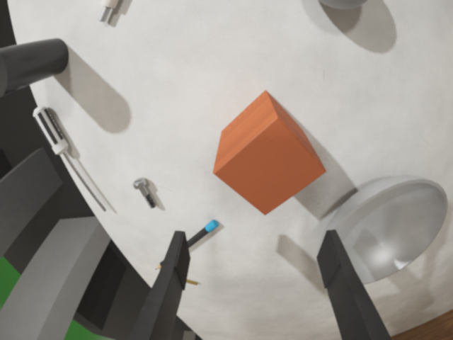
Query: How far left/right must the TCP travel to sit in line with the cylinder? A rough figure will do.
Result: left 14cm
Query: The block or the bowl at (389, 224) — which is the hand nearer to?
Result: the block
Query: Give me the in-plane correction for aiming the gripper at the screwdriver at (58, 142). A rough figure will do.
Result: left 16cm / up 3cm
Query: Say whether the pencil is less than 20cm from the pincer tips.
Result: yes
